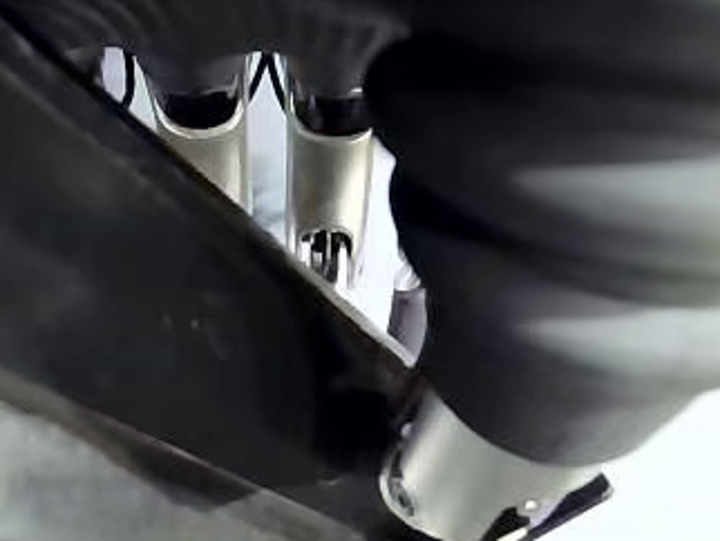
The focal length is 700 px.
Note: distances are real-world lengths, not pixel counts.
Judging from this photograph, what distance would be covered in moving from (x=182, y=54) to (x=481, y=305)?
52 millimetres

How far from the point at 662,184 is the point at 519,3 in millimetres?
17

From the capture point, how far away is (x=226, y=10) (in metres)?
0.082

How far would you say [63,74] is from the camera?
3.73 inches

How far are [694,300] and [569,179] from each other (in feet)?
0.055

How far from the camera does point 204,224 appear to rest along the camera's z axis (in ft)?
0.360

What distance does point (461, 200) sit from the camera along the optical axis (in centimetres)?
6.6

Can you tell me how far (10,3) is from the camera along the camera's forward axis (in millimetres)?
89

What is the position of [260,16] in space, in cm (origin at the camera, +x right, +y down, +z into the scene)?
(-1.1, -2.7, 8.2)

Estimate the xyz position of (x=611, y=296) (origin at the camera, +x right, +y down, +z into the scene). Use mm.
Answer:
(22, 3, 65)

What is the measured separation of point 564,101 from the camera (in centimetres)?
5.7

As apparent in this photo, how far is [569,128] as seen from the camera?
0.058 metres

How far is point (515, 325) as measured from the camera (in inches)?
2.76

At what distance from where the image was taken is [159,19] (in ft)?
0.282

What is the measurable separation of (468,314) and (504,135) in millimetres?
20

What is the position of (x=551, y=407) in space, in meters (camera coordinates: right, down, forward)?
(0.020, 0.015, 0.078)
